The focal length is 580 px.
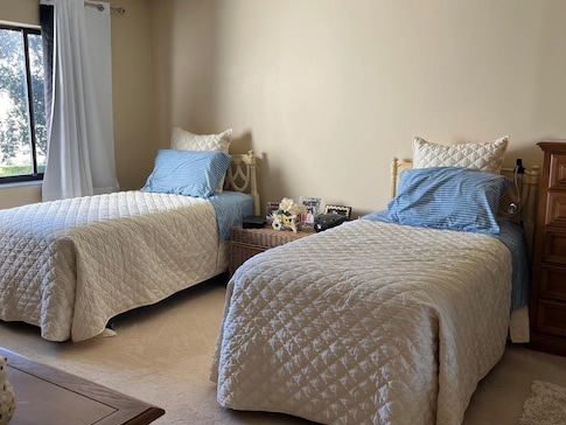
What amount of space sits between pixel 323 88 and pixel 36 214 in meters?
2.05

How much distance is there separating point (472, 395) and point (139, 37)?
3780 mm

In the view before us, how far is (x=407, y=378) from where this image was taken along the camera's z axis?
2010 millimetres

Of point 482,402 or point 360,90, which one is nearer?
point 482,402

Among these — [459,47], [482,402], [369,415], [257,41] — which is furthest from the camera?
[257,41]

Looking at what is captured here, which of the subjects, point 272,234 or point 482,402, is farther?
point 272,234

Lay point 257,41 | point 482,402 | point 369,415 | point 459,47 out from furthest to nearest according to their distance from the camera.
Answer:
point 257,41
point 459,47
point 482,402
point 369,415

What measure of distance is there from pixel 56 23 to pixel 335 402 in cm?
330

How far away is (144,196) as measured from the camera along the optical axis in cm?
404

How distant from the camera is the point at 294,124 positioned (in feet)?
13.9

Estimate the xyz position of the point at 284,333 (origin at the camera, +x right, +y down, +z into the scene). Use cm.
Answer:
(0, 48, 227)

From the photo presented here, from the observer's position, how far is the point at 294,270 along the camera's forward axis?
2335 mm

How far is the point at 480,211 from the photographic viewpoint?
3.01 meters

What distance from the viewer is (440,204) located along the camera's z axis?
3.14m

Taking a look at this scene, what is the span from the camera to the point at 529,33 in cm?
328

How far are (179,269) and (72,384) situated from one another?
7.56 feet

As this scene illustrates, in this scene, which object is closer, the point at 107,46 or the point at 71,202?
the point at 71,202

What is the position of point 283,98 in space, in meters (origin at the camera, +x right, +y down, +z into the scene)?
(0.00, -0.84, 4.25)

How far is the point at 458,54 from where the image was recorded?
3510mm

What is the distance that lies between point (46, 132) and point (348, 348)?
312 centimetres

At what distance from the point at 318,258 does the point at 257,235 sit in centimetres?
142

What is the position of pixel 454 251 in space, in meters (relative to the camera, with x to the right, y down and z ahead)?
(0.79, 0.18, 2.63)

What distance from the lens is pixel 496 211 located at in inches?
121
